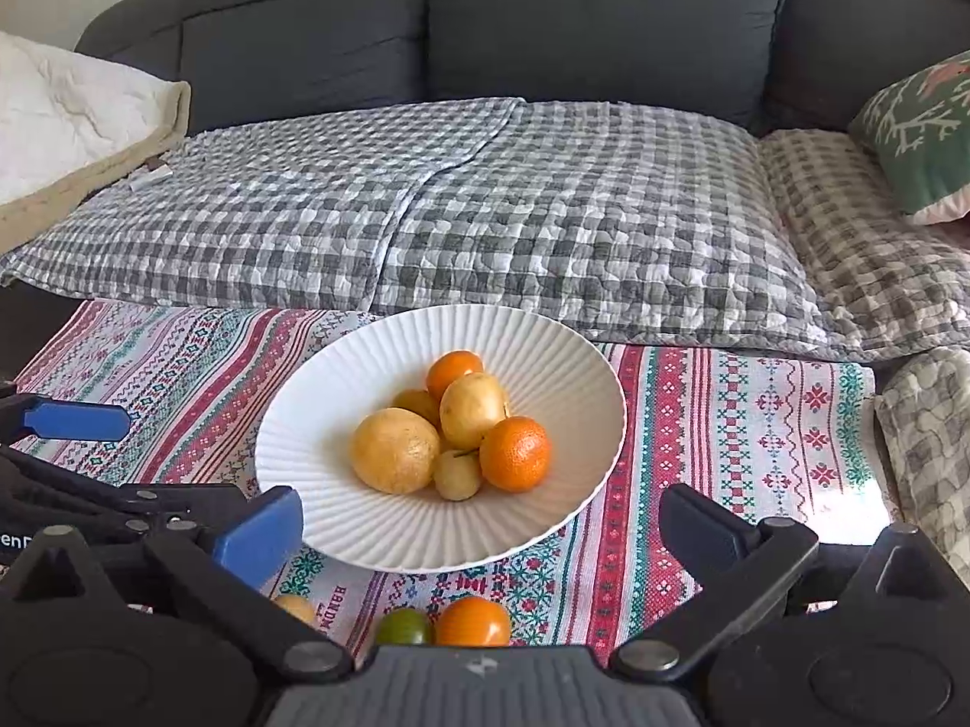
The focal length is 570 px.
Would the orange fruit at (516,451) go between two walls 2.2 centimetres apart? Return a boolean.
False

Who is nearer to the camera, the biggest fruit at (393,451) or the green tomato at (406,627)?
green tomato

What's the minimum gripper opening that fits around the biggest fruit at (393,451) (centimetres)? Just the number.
4.7

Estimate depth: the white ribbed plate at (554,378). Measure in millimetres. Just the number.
347

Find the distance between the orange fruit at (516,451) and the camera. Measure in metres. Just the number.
0.276

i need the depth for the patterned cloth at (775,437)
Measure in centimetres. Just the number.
31.2

